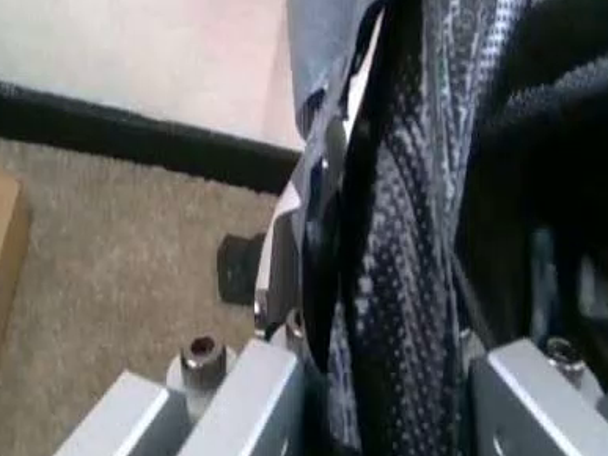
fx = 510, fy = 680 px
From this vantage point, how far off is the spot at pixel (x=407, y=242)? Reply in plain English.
I'd estimate 8 centimetres.
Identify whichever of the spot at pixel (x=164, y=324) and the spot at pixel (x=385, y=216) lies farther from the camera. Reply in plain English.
The spot at pixel (x=164, y=324) is further.
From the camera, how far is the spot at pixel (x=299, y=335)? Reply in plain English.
It's roughly 10 centimetres from the lens.
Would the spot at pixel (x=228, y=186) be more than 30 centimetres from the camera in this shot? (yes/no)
Yes.
